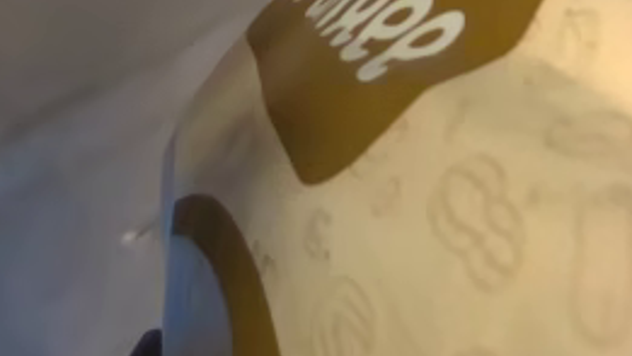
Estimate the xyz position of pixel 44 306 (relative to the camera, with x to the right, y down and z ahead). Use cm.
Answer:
(-8.4, 3.9, 24.4)

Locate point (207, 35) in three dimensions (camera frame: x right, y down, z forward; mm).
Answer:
(-31, -40, 217)

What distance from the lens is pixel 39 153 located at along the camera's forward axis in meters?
0.227

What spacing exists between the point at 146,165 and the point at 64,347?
6.7cm

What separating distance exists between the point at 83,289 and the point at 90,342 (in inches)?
0.72

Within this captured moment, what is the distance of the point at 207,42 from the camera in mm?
217

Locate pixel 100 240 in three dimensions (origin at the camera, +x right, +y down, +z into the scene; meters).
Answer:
(-0.065, 0.019, 0.237)

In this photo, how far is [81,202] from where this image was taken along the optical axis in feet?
0.763

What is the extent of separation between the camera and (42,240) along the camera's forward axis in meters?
0.236

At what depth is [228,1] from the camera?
214 mm

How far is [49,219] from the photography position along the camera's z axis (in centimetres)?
23.4

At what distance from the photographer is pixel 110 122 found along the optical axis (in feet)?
0.737

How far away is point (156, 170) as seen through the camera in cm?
23.0

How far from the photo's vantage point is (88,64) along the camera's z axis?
0.218 meters
